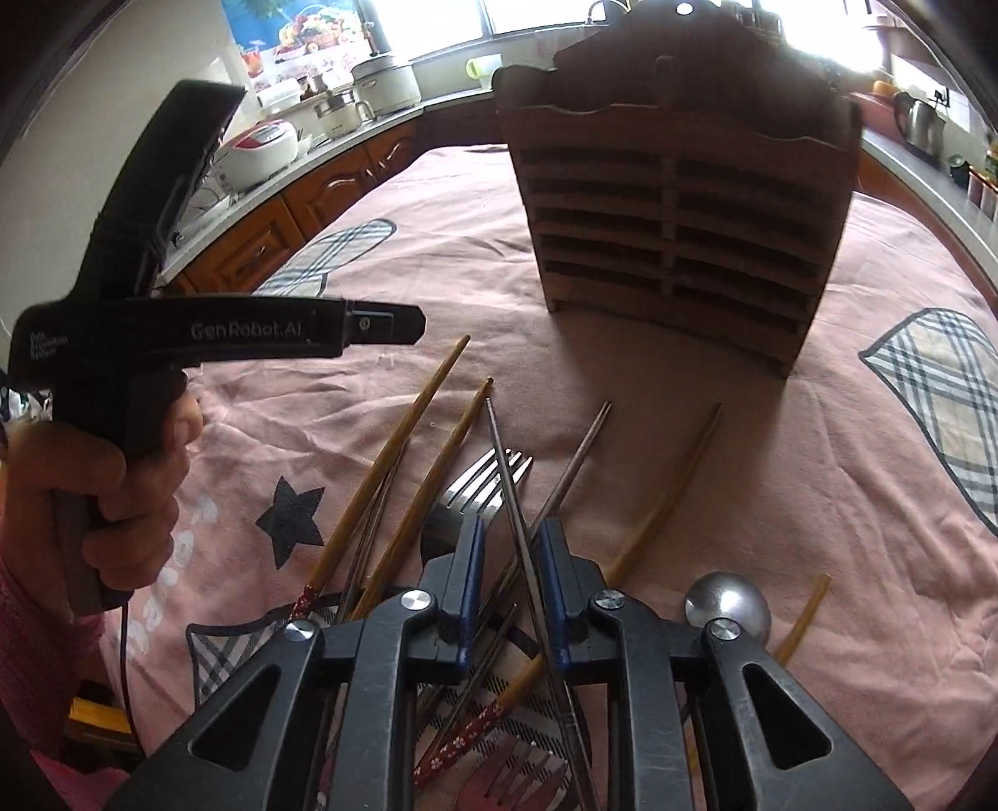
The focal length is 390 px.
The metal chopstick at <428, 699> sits 109 millimeters from the camera.
